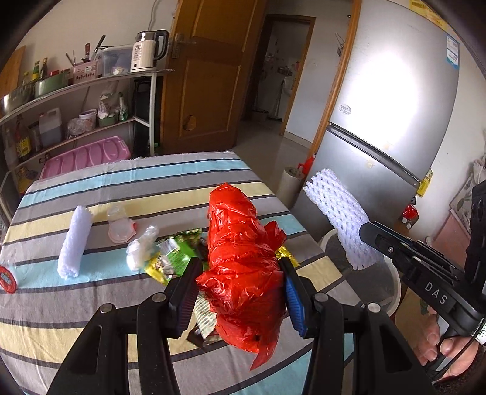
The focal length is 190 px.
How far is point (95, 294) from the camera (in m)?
0.154
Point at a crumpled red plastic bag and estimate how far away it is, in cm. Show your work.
Position in the image: (243, 258)
Edge pixels: (198, 276), (283, 277)
Span in pixels = sqrt((283 - 198)**2 + (277 - 276)**2) = 85 px
Actual span ~ 4.6 cm
Depth = focal length * actual span / span in pixels = 190 * 4.6 / 85 = 10.3 cm
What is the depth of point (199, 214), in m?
0.291
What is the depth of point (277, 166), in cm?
169.1
